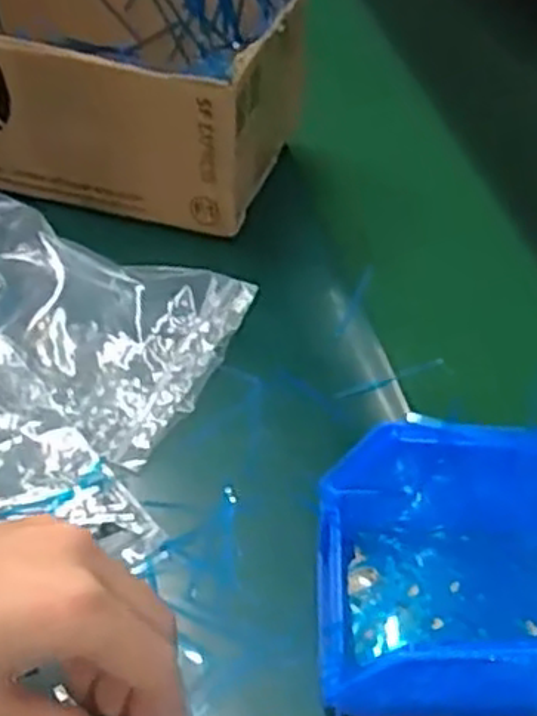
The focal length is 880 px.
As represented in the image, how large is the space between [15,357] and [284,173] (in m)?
0.25

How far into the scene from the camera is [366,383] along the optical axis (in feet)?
1.56

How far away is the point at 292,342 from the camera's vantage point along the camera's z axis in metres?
0.49

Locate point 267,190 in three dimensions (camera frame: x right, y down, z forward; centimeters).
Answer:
(0.0, -10.9, 61.2)

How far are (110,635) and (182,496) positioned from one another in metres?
0.14

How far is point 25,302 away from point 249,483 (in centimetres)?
16.9

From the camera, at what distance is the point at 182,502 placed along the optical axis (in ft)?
1.36

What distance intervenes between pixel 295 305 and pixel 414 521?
0.17 meters

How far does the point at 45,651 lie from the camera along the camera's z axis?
0.896 feet

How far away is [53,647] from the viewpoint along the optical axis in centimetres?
27.3

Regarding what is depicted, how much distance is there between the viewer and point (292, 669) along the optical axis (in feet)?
1.15

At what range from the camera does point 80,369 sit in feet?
1.52

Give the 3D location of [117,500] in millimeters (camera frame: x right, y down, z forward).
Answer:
(-70, 68, 414)

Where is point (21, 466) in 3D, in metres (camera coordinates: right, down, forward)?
(-0.119, 0.054, 0.433)

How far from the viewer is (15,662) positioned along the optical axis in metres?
0.27

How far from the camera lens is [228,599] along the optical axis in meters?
0.38

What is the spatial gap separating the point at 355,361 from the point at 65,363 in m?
0.15
